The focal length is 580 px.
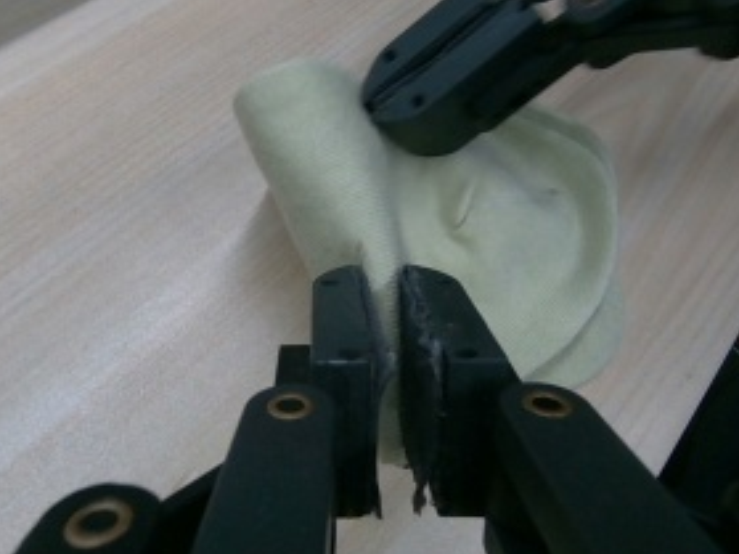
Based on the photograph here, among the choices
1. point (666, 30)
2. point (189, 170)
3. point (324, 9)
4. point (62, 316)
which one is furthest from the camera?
point (324, 9)

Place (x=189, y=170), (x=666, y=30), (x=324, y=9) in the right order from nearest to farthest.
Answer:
1. (x=666, y=30)
2. (x=189, y=170)
3. (x=324, y=9)

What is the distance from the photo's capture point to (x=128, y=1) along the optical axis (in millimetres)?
174

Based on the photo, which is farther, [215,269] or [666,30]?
[215,269]

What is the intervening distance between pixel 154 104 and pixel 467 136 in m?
0.09

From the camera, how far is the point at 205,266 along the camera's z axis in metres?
0.14

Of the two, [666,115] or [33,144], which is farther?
[666,115]

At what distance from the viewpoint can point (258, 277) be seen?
144mm

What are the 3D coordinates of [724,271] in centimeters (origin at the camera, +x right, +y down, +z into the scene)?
(10.4, -0.2, 17.4)

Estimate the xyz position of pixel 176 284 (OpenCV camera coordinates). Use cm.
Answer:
(-4.8, 0.2, 13.9)

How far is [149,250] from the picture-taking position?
14.1 centimetres

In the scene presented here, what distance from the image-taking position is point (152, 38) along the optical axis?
170mm

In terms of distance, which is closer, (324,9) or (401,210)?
(401,210)

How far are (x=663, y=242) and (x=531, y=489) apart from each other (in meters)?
0.14

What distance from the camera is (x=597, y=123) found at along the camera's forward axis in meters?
0.19

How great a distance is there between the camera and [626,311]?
16.2 centimetres

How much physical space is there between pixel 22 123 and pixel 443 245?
11.7cm

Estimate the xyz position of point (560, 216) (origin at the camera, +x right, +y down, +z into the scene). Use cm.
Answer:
(4.8, -1.5, 14.8)

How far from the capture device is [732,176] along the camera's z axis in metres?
0.19

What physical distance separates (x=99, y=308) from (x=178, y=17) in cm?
9.9

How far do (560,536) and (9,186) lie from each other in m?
0.15

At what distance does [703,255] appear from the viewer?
0.576ft

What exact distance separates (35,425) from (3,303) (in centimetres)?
3.0
